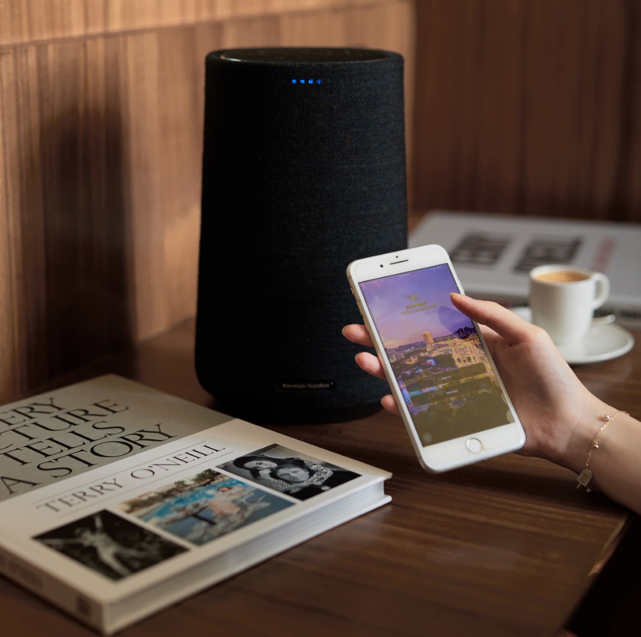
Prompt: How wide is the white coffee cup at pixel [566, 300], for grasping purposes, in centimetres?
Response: approx. 7 centimetres

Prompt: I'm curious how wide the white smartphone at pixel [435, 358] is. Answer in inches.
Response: approx. 3 inches

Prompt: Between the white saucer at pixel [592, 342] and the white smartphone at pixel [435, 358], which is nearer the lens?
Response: the white smartphone

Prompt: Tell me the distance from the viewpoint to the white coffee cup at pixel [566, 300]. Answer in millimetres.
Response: approx. 1151 millimetres

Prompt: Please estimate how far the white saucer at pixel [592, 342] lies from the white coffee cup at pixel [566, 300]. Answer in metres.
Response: approx. 0.05 metres

